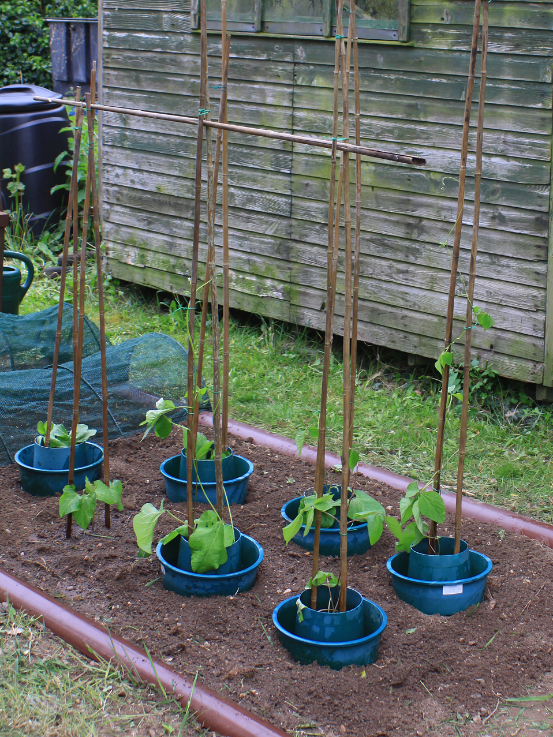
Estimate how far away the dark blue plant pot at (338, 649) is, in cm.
309.4
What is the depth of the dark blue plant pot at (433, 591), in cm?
344.7
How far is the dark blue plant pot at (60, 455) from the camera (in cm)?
423.8
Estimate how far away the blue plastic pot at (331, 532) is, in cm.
387.7
